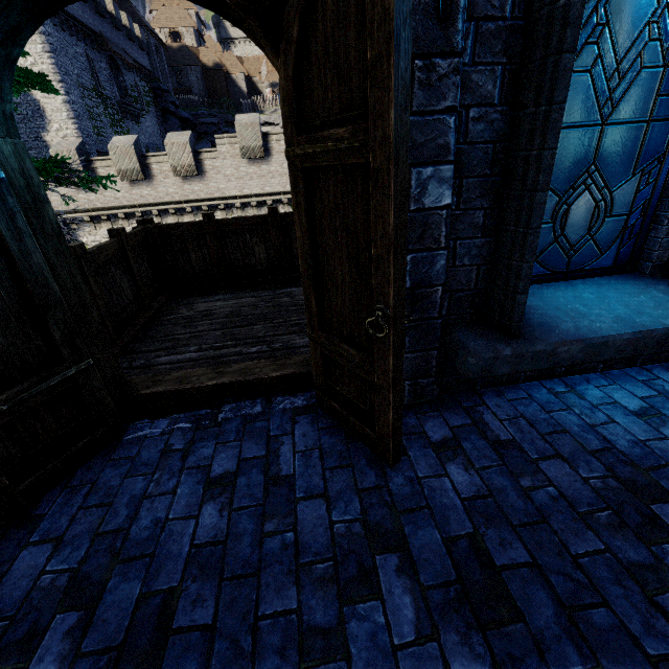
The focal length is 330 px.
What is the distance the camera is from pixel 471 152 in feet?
6.41

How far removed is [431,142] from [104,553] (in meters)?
2.84

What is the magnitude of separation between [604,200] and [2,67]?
13.2 feet

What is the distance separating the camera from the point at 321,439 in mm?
2402

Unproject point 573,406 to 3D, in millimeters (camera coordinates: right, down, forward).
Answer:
(1798, 539, 2518)

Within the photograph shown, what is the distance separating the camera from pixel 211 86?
5262 centimetres

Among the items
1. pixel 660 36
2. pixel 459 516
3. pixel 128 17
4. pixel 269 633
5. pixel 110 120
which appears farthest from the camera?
pixel 128 17

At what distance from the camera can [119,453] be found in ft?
7.97

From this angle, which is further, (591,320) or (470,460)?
(591,320)

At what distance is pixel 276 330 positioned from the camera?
4047 mm

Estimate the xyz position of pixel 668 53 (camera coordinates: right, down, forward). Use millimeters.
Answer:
(2211, -1858, 2215)

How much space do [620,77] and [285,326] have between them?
3.54 meters

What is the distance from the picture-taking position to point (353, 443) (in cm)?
234

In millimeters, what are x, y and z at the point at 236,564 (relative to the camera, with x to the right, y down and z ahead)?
(-491, 1157, 1680)

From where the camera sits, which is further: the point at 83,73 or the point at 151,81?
the point at 151,81

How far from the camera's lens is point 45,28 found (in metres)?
21.3

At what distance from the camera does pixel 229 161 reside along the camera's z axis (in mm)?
19766

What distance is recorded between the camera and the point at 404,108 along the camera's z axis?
1.28m

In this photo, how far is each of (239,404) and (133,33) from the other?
46.2 m

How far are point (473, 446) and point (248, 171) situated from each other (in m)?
21.6

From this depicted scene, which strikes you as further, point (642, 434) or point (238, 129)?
point (238, 129)

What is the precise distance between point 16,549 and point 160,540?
804 millimetres

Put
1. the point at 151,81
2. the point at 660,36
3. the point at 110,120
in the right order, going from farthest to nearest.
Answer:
the point at 151,81 > the point at 110,120 > the point at 660,36
